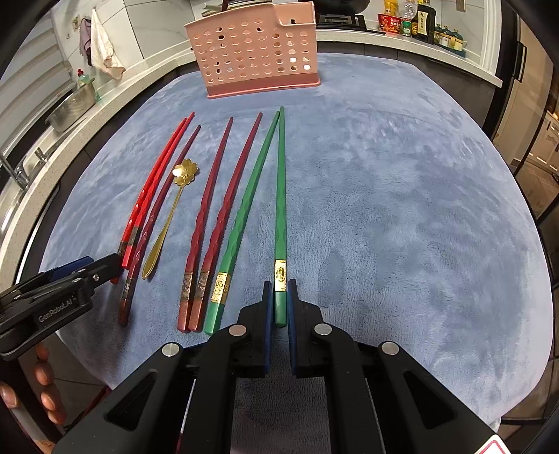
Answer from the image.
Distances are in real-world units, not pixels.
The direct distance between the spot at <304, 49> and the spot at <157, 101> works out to 353 mm.
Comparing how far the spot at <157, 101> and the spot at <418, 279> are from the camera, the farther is the spot at <157, 101>.
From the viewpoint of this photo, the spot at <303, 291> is 124 mm away.
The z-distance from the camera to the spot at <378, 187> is 155 mm.
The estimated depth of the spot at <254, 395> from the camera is 94 mm.
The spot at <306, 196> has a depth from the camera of 160 mm.
